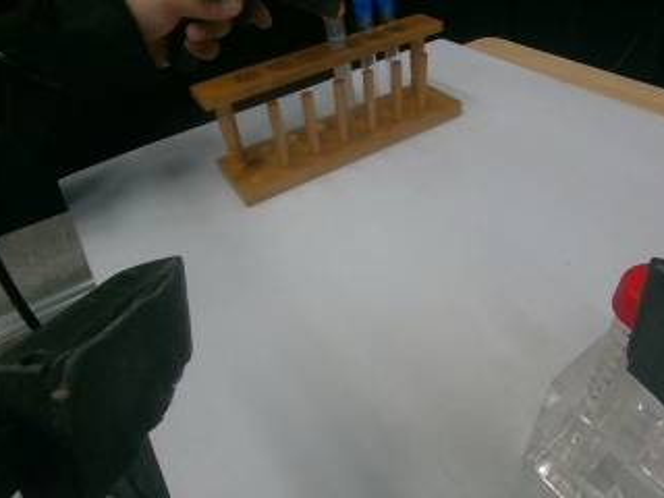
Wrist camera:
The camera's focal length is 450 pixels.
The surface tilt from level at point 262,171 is 1°.
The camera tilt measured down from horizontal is 43°.
